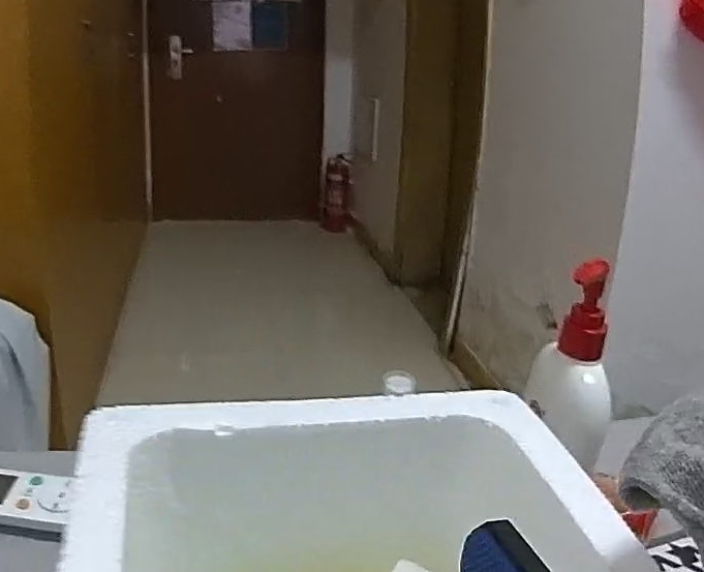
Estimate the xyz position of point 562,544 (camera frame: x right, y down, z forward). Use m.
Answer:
(0.075, 0.083, 0.195)

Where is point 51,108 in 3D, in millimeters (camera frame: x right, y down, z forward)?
(-651, -414, 1272)

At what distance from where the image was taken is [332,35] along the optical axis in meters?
3.595

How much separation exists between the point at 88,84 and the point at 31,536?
1676mm

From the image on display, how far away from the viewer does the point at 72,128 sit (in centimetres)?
150.4

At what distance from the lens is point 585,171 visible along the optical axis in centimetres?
150.0

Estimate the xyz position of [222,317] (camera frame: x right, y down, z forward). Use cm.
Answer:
(-51.8, 12.5, 252.4)

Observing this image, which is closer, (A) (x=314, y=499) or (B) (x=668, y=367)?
(A) (x=314, y=499)

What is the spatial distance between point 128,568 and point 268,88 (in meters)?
3.707

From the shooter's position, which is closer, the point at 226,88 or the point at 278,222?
the point at 226,88

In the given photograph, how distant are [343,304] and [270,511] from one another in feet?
8.295

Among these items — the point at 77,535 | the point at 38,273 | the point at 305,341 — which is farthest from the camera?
the point at 305,341

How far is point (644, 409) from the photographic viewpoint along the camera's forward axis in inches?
61.88

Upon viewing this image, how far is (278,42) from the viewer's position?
139.50 inches

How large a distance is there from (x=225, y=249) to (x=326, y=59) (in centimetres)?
132.0

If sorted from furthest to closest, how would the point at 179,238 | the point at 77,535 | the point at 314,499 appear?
the point at 179,238, the point at 314,499, the point at 77,535

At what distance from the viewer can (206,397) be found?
1.935m

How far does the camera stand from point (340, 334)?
8.068ft

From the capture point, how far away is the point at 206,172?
145.95 inches

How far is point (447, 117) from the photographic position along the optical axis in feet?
9.011

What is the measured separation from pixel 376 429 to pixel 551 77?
1609mm

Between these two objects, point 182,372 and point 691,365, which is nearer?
point 691,365

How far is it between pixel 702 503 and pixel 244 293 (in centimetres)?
271.5
